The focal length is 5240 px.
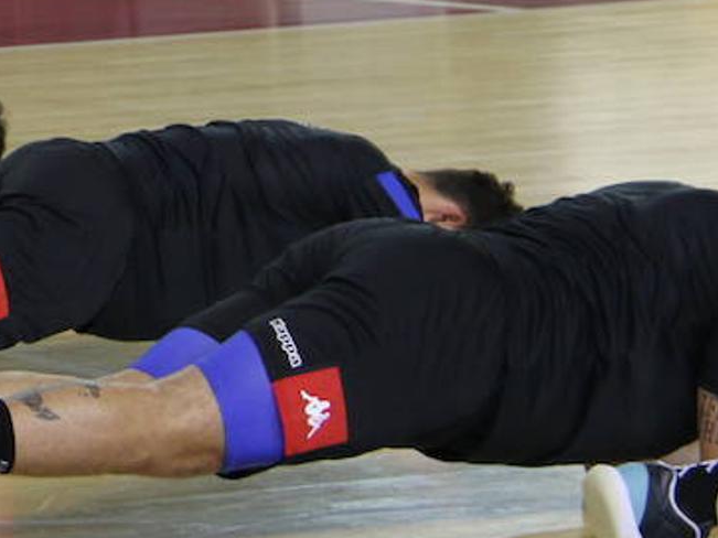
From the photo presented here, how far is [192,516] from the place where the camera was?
8261mm

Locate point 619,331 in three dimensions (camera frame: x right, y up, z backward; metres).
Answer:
(0.37, -0.09, -7.51)

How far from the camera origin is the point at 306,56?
2016cm

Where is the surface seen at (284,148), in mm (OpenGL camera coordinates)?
(-138, 223, -9648)

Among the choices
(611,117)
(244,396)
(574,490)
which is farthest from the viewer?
(611,117)

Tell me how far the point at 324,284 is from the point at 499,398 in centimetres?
30

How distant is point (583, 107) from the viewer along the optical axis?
16833mm

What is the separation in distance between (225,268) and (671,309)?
218 centimetres

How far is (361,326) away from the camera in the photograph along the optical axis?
727 cm

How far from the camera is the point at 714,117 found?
16232mm

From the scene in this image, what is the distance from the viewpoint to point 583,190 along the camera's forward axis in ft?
44.4

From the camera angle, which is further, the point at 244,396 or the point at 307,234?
the point at 307,234

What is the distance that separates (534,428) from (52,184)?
2083mm

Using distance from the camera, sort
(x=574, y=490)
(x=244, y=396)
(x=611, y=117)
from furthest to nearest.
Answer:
(x=611, y=117) → (x=574, y=490) → (x=244, y=396)

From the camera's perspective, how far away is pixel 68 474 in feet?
23.7

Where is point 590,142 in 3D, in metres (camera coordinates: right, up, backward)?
(0.68, 0.37, -15.35)

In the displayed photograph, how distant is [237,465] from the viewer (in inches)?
289

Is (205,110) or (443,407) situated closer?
(443,407)

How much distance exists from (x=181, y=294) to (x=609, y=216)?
82.5 inches

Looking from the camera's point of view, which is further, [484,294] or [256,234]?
[256,234]

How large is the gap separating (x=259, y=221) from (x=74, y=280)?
39 centimetres

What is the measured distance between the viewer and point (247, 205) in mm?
9607

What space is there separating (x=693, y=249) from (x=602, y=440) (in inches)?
12.2
